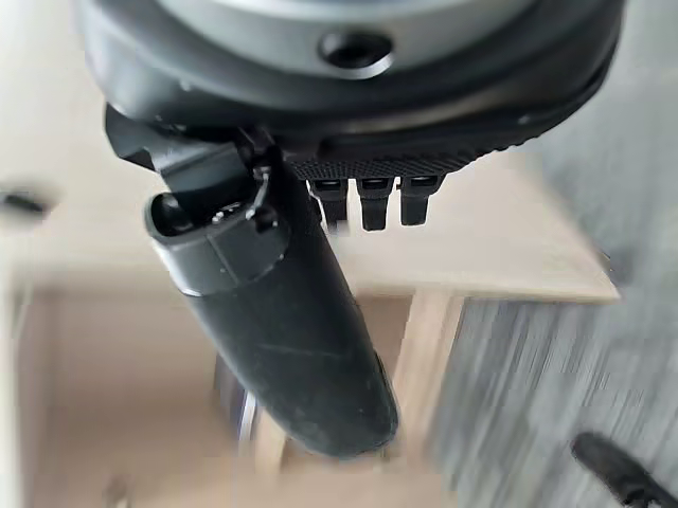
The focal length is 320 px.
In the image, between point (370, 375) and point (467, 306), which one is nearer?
point (370, 375)

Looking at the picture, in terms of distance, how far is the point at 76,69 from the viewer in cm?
24.0

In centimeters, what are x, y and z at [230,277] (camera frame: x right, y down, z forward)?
(-2.3, 0.3, 6.7)

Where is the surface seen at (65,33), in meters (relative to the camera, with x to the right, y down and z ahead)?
(-0.208, -0.176, 0.237)

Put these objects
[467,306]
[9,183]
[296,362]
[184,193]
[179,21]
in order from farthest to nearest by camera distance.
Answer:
1. [467,306]
2. [9,183]
3. [296,362]
4. [184,193]
5. [179,21]

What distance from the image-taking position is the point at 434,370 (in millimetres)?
696

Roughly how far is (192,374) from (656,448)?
2.565 feet

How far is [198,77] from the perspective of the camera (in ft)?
0.156

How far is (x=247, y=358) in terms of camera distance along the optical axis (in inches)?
3.16

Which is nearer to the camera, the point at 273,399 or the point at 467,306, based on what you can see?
the point at 273,399

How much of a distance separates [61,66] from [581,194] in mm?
671

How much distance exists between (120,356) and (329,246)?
67.6 centimetres

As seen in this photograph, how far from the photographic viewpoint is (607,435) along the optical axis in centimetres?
47.7

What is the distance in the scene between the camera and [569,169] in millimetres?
540

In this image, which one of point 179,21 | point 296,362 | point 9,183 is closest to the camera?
point 179,21

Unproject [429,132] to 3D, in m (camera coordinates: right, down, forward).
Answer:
(0.016, -0.024, 0.057)

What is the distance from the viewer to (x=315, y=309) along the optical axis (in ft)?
0.260

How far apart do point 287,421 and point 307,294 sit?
0.043 m

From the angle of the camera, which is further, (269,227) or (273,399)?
(273,399)

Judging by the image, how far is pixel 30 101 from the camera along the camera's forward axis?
23.1 centimetres

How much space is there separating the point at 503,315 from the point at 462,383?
7.27 inches

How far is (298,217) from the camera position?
0.233ft
